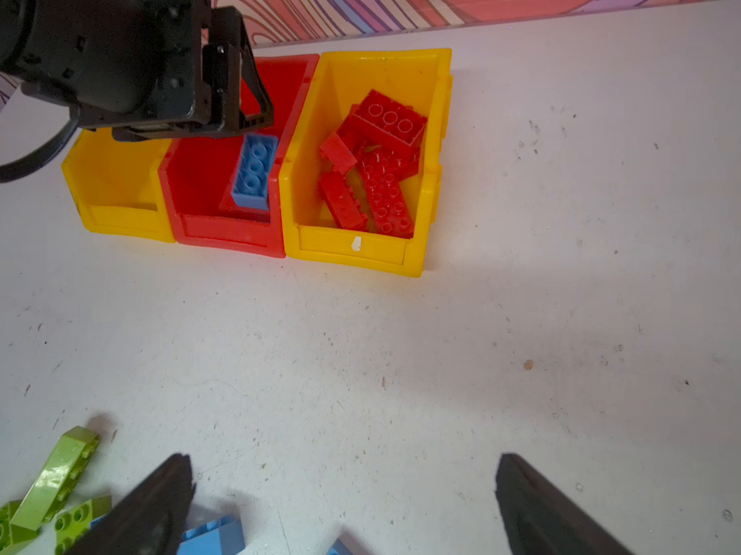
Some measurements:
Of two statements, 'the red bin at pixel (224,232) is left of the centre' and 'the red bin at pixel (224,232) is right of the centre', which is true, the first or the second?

The first.

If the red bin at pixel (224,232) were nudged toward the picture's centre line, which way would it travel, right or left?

Right.

